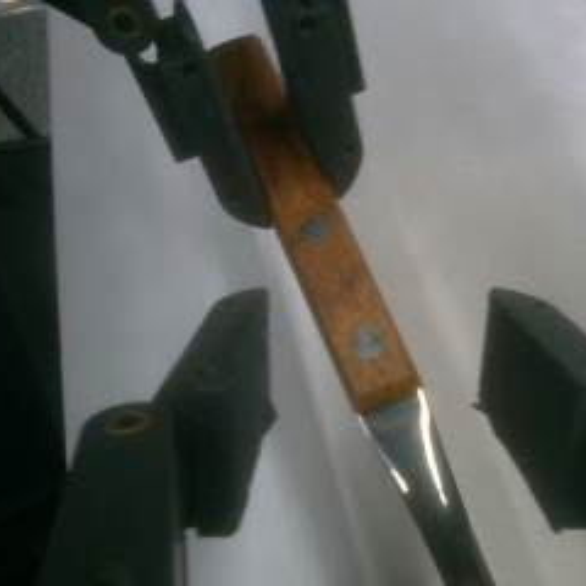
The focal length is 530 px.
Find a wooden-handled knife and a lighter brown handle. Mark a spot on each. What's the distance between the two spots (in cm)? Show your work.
Wooden-handled knife: at (377, 372), depth: about 9.3 cm
Lighter brown handle: at (323, 252), depth: about 10.3 cm
Gap across the image: about 2.4 cm
Depth gap = 10.3 - 9.3 = 1.0 cm
Total distance = sqrt(gap across the image^2 + depth gap^2) = sqrt(2.4^2 + 1.0^2) = 2.6 cm
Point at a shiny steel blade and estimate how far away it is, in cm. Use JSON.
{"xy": [399, 426], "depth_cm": 9.5}
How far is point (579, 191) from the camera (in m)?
0.173
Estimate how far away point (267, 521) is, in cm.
13.0
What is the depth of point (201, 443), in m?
0.069
